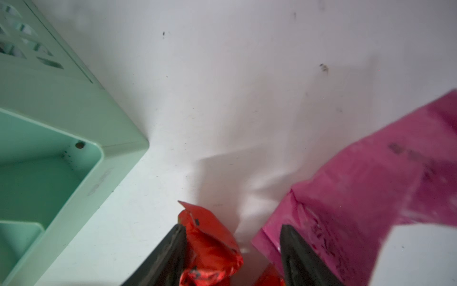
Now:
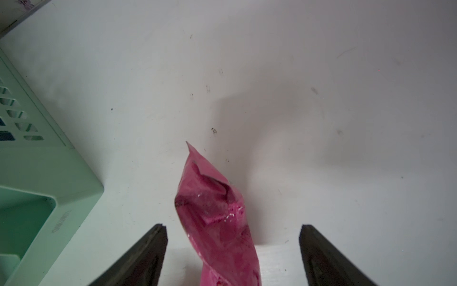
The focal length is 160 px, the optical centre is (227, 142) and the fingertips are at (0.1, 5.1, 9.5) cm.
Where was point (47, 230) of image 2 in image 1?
[83, 192]
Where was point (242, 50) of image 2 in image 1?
out of view
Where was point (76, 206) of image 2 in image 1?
[119, 163]
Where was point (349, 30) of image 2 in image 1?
out of view
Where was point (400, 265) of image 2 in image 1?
out of view
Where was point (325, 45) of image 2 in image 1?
out of view
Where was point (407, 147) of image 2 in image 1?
out of view
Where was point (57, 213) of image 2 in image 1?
[99, 170]
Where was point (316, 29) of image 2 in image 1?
out of view
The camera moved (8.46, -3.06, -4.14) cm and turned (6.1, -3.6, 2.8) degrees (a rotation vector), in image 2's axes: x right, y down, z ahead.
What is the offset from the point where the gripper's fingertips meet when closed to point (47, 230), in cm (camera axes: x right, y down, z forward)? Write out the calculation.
Match in image 1: (83, 192)
Lens distortion: small
With the camera's turn undone = (83, 192) rotated by (-6.1, 3.6, -2.8) degrees = (98, 215)
Disparity in x = 98 − 47 = 51 px
Pixels from centre = 98 − 227 = -129 px
Depth = (focal length × move right − pixels from centre × move ahead) ÷ disparity = (160 × 8.46 − (-129) × (-4.14)) ÷ 51 = (1353.6 − 534.06) ÷ 51 = 819.54 ÷ 51 = 16.1 cm
Right of the camera ≈ -18.2 cm
Down from the camera ≈ 8.3 cm
From the fingertips = (right, down, depth) − fingertips = (-18.2, 8.3, 16.1) − (0.1, 5.1, 9.5) = (-18.3, 3.2, 6.6) cm
Would closing now pinch that exact spot? no
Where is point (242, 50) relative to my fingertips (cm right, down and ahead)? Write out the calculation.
Match in image 1: out of view, so can't triangulate
Depth by eye ≈ 14.7 cm
Right of the camera ≈ 1.3 cm
Down from the camera ≈ -7.9 cm
From the fingertips = (right, down, depth) − fingertips = (1.3, -7.9, 14.7) − (0.1, 5.1, 9.5) = (1.2, -13.0, 5.2) cm
Would closing now pinch that exact spot? no
